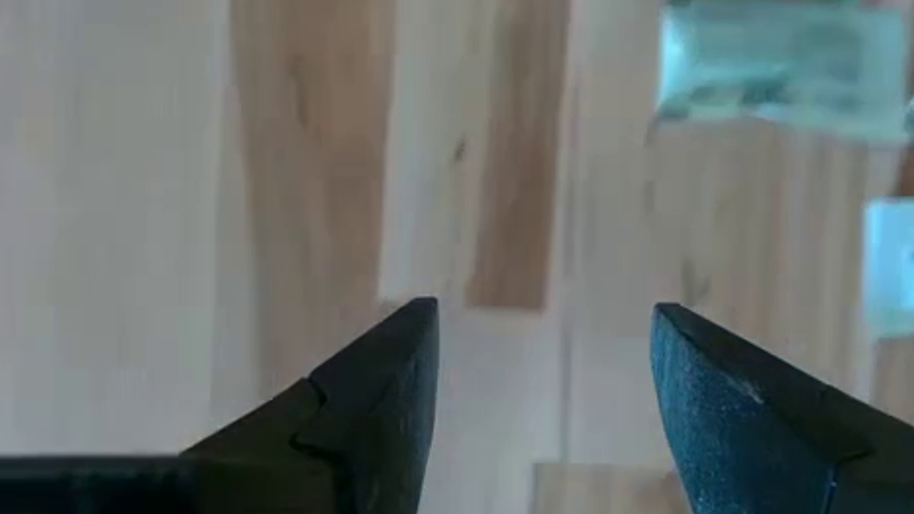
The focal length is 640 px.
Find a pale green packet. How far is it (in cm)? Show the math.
Position in the image: (795, 63)
Endpoints: (661, 59), (906, 78)
Apparent size = √((906 − 661)² + (78 − 59)²) = 246 px
Physical size ≈ 6.3 cm
Distance from the camera = focal length × physical size ÷ apparent size = 640 × 6.3 ÷ 246 = 16.4 cm
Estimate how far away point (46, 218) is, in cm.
17.0
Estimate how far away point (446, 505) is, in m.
0.172
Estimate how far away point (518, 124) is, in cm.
16.6
